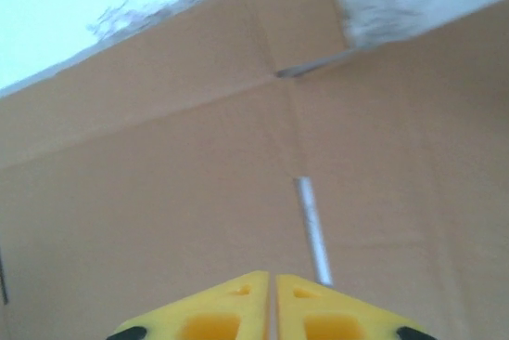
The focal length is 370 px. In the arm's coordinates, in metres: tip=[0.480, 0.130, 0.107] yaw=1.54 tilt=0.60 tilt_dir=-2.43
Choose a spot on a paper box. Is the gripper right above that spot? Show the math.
Paper box: at (159, 185)
Where the gripper would land: (351, 225)
Error right in the picture ≈ -0.117 m
Error up in the picture ≈ 0.014 m
Picture right, in the arm's axes = (cos(yaw), sin(yaw)) = (cos(1.54), sin(1.54)) = (0.031, 1.000)
Picture up, in the arm's axes = (-sin(yaw), cos(yaw)) = (-1.000, 0.031)
Move = error right × picture right + error up × picture up = -0.117 × (0.031, 1.000) + 0.014 × (-1.000, 0.031) = (-0.018, -0.117) m
New position = tip + move = (0.480, 0.130) + (-0.018, -0.117) = (0.462, 0.013) m
Length of the move = √((-0.018)² + (-0.117)²) = 0.118 m
Lined up (within 0.02 m)? 0.118 ≥ 0.02, so no
